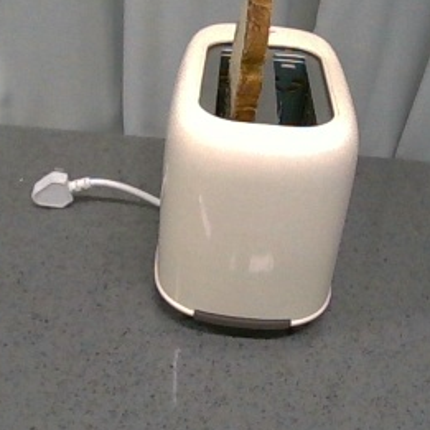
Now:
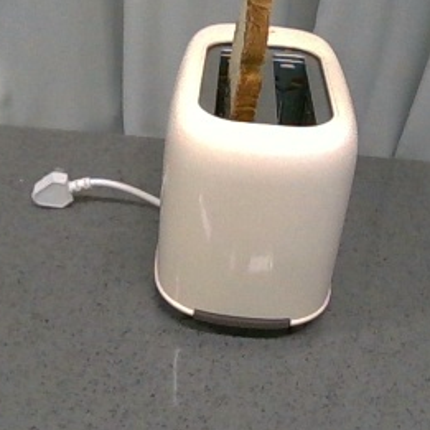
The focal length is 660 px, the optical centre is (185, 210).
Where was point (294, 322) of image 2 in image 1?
[294, 322]
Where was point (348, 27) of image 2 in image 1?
[349, 27]
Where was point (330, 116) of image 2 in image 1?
[331, 116]
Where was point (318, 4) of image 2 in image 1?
[319, 3]
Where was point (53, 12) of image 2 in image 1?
[53, 11]
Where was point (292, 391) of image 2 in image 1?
[292, 391]
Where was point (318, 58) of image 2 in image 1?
[319, 58]
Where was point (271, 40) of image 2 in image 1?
[271, 40]
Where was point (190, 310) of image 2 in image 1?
[190, 311]
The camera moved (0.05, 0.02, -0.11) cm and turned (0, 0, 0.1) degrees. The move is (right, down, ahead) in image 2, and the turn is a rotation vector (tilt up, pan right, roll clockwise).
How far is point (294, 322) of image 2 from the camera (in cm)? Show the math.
Same point in image 1: (294, 322)
Lens distortion: small
Corrected for the turn = (294, 322) rotated by (0, 0, -0.1) degrees = (294, 322)
Shift in x = 294 − 294 = 0 px, too small to triangulate
Estimated depth ≈ 47.9 cm
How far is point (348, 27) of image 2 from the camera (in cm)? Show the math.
Same point in image 1: (349, 27)
Lens distortion: small
Corrected for the turn = (349, 27) rotated by (0, 0, -0.1) degrees = (349, 27)
Shift in x = 349 − 348 = 1 px, too small to triangulate
Estimated depth ≈ 65.7 cm
